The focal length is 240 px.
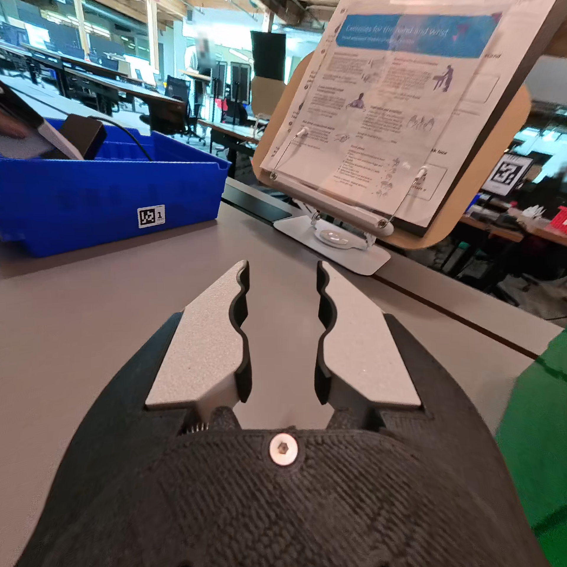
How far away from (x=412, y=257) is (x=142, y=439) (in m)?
2.828

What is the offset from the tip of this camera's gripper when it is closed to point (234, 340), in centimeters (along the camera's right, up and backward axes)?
(-1.6, -3.4, 7.3)

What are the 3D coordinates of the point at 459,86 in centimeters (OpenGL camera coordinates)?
(23.0, 25.6, -31.0)

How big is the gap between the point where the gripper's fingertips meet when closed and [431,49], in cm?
40.6

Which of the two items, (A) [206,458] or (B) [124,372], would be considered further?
(B) [124,372]

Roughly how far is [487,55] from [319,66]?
228 mm

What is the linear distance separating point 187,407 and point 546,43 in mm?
513

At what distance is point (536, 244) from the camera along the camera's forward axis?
1.273 m

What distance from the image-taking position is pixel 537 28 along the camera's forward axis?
0.286 metres

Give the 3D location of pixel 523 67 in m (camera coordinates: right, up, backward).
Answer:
(0.290, 0.261, -0.287)

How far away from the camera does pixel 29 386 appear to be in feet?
0.527

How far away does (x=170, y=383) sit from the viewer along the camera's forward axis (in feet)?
0.218

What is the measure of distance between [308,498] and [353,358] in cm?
3.9

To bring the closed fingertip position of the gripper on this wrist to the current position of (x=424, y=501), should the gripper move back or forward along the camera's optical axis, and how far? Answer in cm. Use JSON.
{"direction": "back", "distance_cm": 11.0}

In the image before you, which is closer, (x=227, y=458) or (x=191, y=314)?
(x=227, y=458)

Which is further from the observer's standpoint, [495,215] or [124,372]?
[495,215]

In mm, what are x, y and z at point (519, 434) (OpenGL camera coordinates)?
(181, -116, -183)

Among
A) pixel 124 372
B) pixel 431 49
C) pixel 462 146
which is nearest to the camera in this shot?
pixel 124 372

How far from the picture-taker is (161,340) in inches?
3.13

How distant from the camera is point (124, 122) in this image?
3849 mm

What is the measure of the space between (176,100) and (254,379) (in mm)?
3750

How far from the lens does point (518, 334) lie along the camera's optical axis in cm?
37.9

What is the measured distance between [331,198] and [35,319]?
353 mm

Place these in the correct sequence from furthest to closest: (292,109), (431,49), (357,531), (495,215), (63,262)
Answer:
(495,215) > (292,109) > (431,49) > (63,262) > (357,531)

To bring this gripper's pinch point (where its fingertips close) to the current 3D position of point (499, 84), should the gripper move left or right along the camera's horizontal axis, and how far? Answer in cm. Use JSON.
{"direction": "right", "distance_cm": 26.7}

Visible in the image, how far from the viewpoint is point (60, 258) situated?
0.876ft

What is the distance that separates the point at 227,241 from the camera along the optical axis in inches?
15.60
